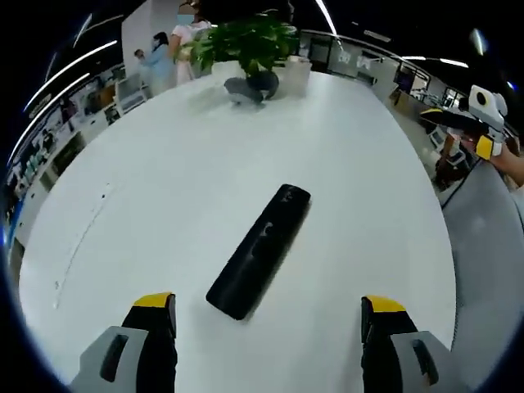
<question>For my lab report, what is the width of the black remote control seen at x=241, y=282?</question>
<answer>roughly 39 mm</answer>
